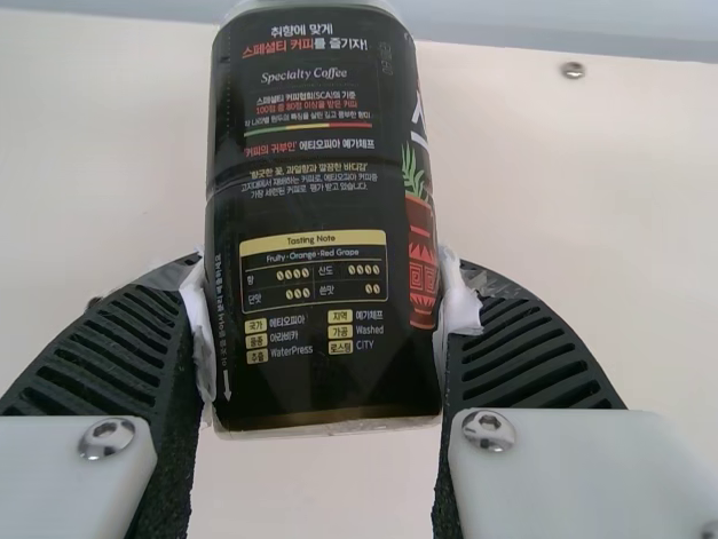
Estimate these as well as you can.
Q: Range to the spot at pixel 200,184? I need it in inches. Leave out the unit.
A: 9.7
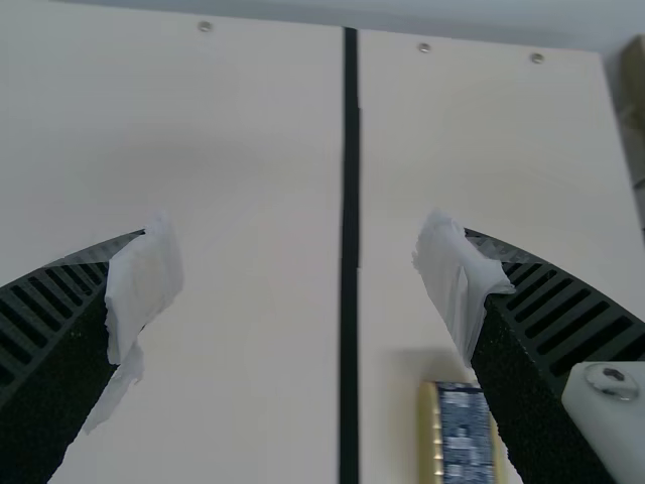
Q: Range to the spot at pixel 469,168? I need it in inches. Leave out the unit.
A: 16.9
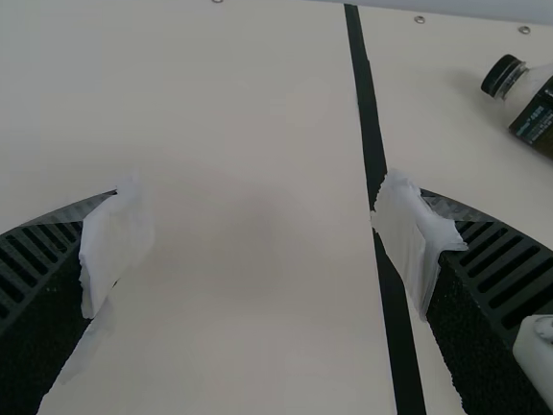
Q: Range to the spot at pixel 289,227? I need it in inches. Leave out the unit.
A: 12.0
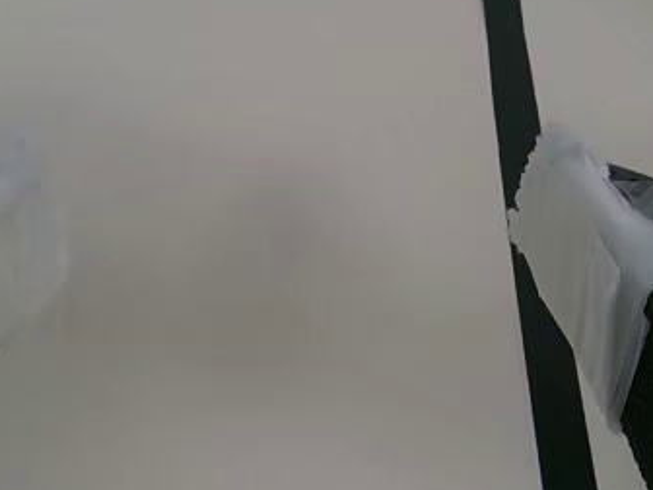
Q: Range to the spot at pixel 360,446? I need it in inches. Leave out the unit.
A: 10.6
